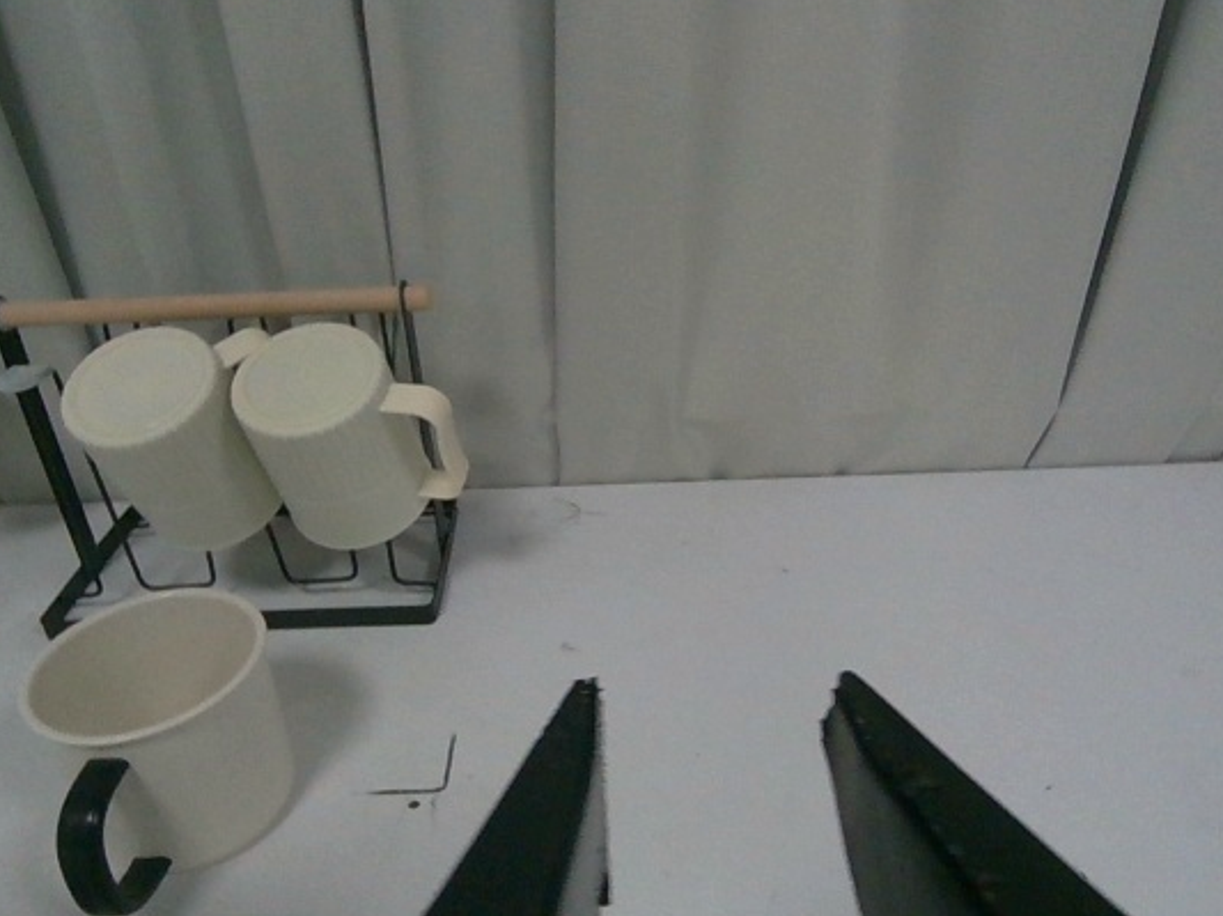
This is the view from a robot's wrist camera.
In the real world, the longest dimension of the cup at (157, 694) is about 4.6 inches.
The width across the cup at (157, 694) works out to 3.3 inches.
